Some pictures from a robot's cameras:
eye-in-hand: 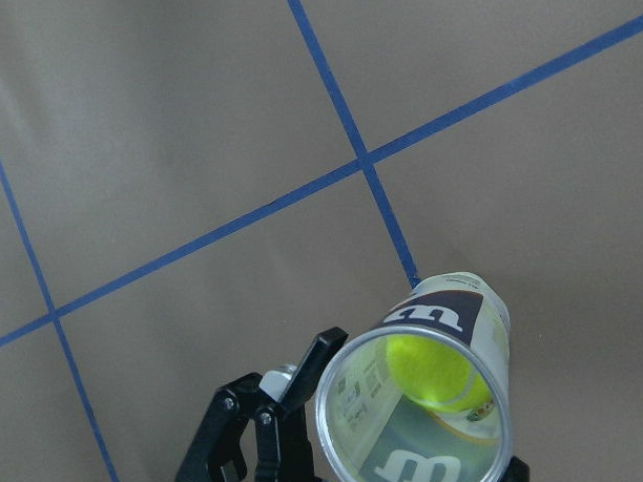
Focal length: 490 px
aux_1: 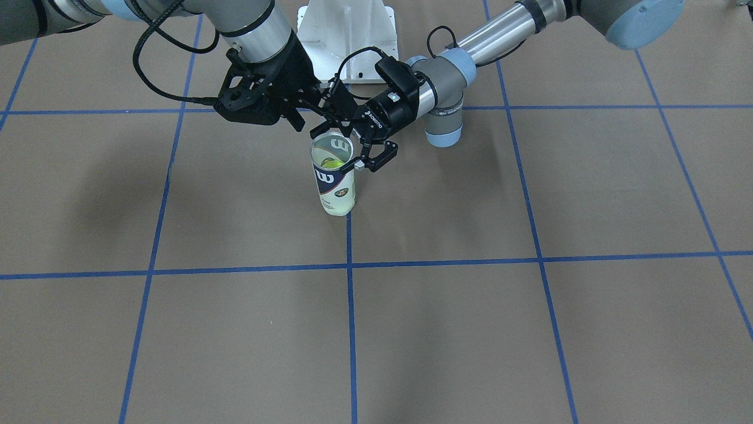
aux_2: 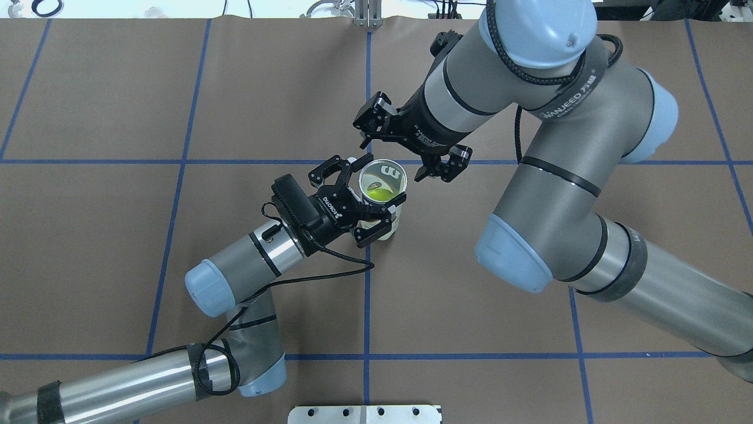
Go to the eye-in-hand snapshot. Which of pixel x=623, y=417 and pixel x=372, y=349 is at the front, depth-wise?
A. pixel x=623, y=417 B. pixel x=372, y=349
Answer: B. pixel x=372, y=349
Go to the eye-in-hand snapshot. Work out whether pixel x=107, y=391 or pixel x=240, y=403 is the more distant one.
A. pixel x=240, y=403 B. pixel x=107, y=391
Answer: B. pixel x=107, y=391
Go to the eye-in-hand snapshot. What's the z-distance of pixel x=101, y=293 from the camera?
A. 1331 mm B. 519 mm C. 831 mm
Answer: B. 519 mm
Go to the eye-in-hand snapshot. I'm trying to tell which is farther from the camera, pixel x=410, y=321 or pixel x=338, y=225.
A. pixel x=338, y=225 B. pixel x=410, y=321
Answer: A. pixel x=338, y=225
